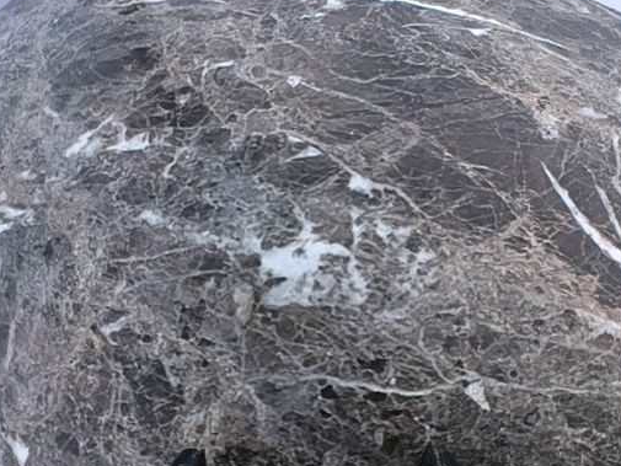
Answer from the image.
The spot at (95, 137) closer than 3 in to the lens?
No.
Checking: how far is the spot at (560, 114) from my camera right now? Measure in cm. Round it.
The depth is 15 cm.
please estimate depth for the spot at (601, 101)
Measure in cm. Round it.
It's about 15 cm away.
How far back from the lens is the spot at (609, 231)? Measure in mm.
Estimated at 121 mm.
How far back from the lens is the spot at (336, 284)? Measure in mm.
Depth: 122 mm.
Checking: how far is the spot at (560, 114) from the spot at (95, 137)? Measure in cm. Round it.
It comes to 20 cm.
